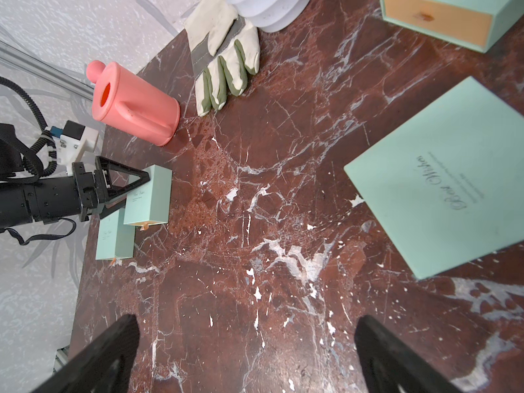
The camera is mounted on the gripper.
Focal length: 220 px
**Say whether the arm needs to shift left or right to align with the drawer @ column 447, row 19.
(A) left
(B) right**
B

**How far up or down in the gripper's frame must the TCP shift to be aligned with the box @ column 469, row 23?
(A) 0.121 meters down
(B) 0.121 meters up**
B

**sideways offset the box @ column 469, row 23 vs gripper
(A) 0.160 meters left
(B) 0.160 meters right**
B

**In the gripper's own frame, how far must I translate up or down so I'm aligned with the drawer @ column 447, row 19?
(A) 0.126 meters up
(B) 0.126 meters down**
A

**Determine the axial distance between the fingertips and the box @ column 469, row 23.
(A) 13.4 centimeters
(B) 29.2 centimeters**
A

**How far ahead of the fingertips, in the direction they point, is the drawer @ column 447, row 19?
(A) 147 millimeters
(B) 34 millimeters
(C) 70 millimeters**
A

